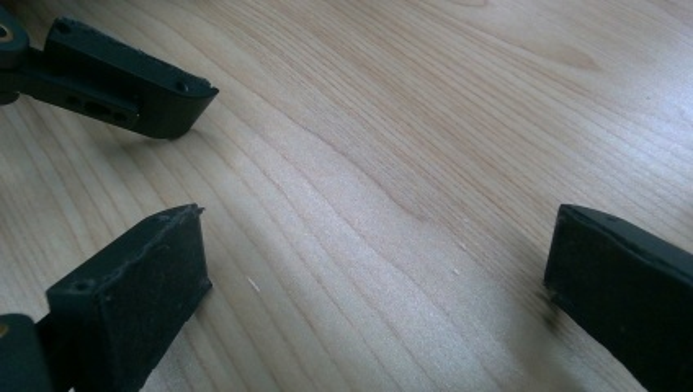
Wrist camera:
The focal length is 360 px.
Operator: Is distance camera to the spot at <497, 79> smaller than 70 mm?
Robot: No.
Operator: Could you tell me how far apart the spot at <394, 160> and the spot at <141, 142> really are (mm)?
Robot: 83 mm
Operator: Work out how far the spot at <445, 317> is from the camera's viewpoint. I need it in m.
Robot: That's 0.091 m.
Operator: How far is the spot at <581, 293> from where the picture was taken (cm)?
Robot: 7.4 cm or so.
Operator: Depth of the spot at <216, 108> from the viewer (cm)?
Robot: Roughly 12.3 cm.
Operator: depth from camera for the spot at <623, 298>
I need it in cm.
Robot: Somewhere near 6.5 cm.
